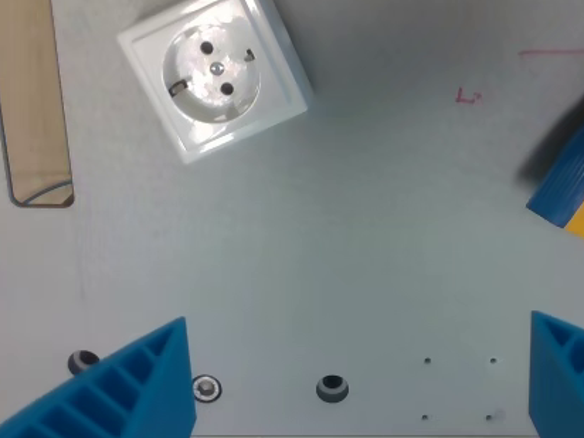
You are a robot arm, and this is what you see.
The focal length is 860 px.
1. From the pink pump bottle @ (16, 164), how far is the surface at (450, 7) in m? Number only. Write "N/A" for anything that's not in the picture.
N/A
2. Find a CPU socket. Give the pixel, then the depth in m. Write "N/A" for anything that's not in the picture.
N/A
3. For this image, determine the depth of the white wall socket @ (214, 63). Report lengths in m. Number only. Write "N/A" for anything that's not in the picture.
0.390
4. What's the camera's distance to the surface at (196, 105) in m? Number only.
0.396
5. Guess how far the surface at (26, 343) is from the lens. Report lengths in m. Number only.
0.483
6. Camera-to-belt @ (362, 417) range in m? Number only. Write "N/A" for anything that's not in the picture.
N/A
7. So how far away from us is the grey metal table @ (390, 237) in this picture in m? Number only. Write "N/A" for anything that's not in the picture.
0.453
